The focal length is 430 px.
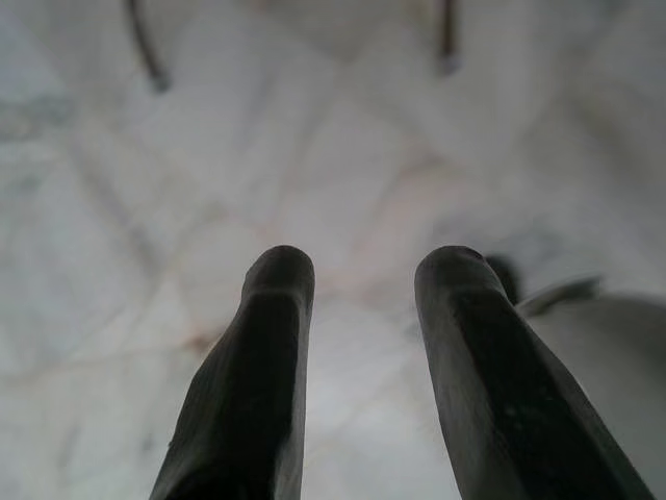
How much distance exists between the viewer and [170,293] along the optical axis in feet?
2.305

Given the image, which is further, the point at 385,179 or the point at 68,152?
the point at 68,152

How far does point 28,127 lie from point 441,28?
0.761 m

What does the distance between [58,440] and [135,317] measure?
0.294 m

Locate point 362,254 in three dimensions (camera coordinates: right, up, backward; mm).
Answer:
(37, -10, -624)

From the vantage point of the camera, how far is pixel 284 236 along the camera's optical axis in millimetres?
650

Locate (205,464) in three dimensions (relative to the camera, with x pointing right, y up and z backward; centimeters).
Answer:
(-2.7, -4.4, -8.8)

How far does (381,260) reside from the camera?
61.8 cm

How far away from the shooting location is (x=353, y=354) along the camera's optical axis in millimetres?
623

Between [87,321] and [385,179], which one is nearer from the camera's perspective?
[385,179]

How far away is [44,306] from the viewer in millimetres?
788

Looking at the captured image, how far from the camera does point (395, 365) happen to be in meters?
0.609

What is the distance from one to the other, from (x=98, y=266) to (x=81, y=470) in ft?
1.222

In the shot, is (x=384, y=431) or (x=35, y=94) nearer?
(x=384, y=431)

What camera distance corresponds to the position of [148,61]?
2.333ft

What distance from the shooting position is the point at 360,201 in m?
0.626

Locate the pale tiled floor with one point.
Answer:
(343, 136)

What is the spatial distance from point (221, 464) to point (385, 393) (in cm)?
55.1
